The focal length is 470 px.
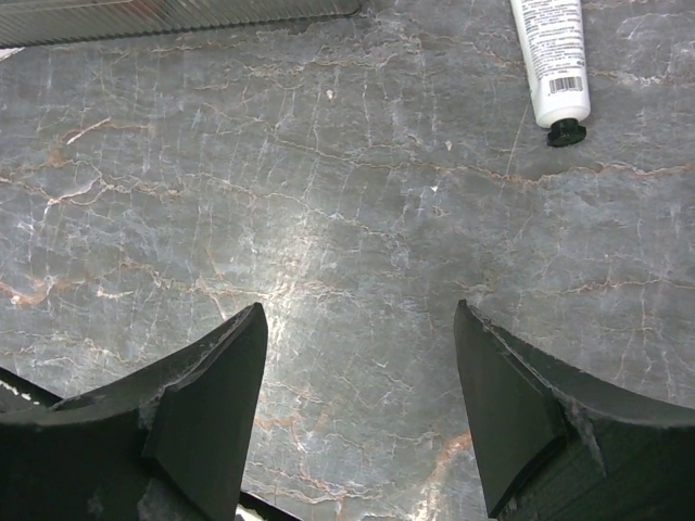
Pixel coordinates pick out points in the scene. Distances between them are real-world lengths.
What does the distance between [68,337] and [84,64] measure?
0.171 meters

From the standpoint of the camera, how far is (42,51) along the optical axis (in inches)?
12.11

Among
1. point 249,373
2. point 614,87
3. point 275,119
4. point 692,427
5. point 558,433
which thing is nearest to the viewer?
point 692,427

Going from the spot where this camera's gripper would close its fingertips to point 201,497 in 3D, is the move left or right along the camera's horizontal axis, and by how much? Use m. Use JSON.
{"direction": "left", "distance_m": 0.032}

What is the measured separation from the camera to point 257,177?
0.885ft

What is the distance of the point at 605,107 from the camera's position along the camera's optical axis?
0.231 m

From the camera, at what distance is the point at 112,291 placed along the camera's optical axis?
28.6 cm

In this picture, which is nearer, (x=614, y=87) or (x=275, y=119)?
(x=614, y=87)

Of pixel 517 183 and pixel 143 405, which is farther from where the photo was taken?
pixel 517 183

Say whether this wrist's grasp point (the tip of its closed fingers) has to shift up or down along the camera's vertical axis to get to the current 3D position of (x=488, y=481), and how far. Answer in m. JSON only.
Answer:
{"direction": "down", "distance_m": 0.036}

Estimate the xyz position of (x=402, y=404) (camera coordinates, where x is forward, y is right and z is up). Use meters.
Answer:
(0.245, 0.029, -0.075)

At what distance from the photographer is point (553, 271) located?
0.760 feet

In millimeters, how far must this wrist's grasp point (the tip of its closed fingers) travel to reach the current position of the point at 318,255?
113

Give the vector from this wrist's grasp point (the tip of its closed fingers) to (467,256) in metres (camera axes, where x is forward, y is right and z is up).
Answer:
(0.092, 0.058, 0.019)

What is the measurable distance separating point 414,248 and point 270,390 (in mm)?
111

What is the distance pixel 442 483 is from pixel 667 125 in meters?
0.212

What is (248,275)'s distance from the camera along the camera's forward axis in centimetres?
26.8

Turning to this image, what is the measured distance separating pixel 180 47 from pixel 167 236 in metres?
0.115

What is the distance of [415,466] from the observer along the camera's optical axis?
0.241 meters

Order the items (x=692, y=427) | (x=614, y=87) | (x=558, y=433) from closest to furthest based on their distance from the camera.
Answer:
(x=692, y=427) < (x=558, y=433) < (x=614, y=87)

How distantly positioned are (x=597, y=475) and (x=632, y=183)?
0.211 meters

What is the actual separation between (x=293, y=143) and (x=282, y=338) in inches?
4.29

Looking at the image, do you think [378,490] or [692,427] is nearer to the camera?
[692,427]

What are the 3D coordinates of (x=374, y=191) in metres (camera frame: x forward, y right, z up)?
(0.254, 0.015, 0.037)

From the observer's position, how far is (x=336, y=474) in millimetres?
250

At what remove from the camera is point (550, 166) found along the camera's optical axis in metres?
0.235

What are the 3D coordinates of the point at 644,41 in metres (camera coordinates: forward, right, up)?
(0.228, 0.149, 0.110)
